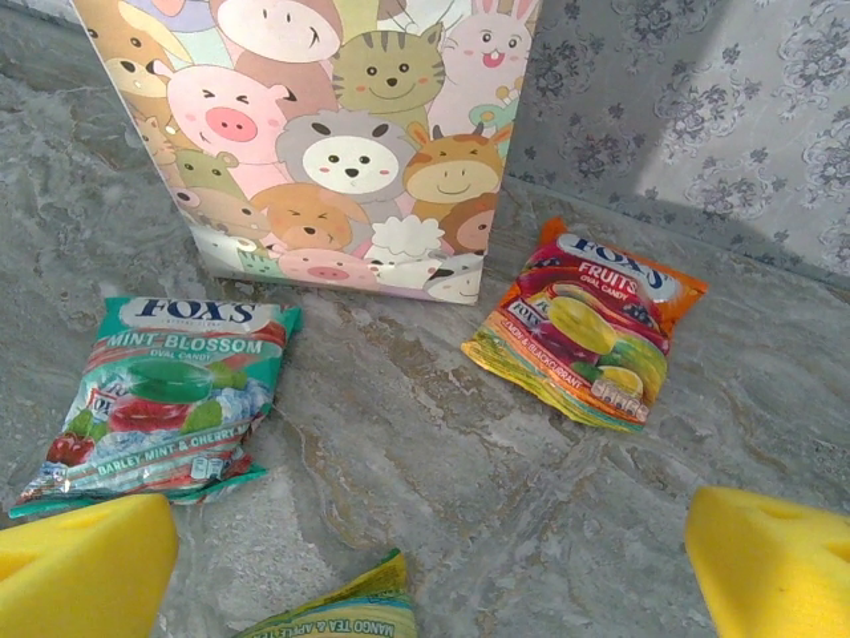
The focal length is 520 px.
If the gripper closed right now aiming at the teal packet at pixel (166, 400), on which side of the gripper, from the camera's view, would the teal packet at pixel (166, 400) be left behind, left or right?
Left
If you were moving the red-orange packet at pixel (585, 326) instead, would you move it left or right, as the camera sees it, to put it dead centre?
Left
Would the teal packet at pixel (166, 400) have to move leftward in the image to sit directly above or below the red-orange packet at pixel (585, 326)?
No
